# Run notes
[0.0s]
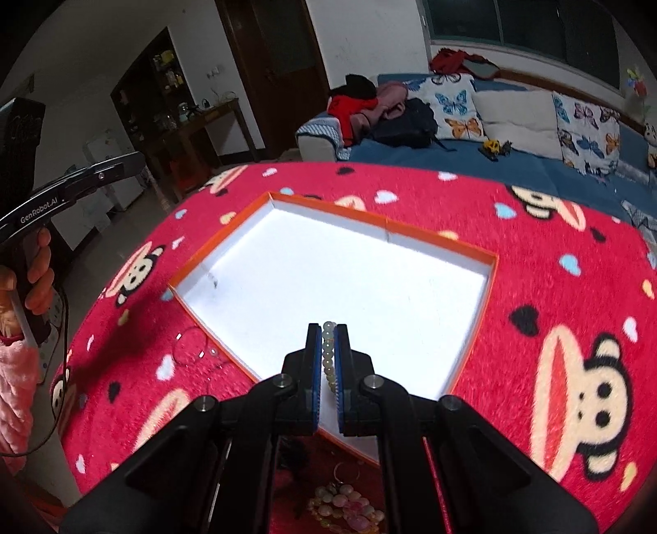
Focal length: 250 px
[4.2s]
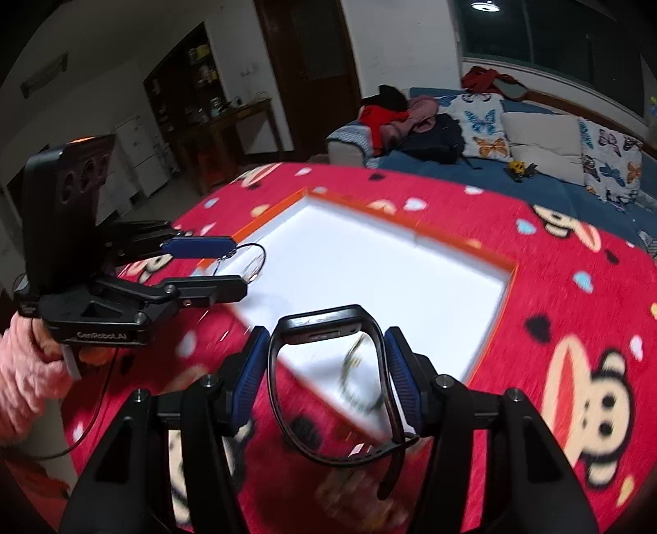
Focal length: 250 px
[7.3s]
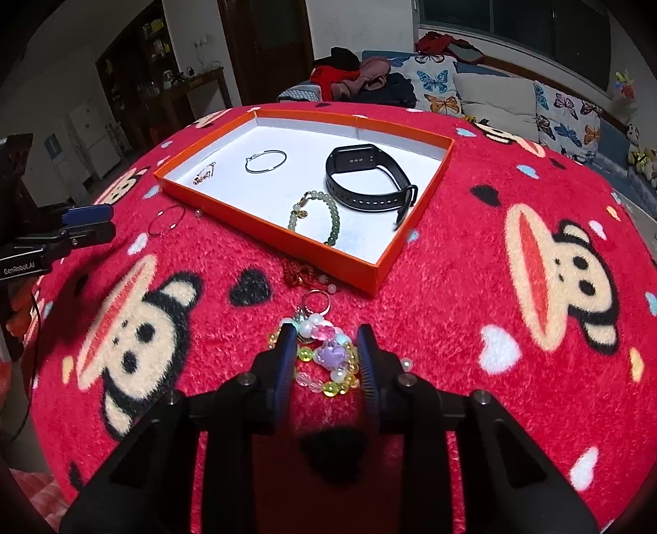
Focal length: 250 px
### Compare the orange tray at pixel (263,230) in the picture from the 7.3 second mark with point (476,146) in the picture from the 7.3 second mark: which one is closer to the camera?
The orange tray at pixel (263,230) in the picture from the 7.3 second mark.

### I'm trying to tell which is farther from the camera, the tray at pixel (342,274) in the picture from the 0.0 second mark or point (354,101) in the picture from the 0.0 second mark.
Point (354,101) in the picture from the 0.0 second mark.

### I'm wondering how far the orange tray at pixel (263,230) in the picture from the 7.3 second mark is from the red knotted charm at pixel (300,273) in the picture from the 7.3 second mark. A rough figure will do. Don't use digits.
Four centimetres.

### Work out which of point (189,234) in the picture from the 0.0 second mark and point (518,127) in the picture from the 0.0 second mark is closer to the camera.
Point (189,234) in the picture from the 0.0 second mark.

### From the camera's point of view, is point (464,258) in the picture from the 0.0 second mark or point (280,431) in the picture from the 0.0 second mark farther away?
Point (464,258) in the picture from the 0.0 second mark.

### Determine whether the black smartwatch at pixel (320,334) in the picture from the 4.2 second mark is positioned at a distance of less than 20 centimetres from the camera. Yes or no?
Yes.

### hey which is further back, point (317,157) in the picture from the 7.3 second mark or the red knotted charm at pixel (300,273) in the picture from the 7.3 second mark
Point (317,157) in the picture from the 7.3 second mark.

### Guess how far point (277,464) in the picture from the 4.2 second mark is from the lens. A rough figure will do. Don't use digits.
Fourteen centimetres.

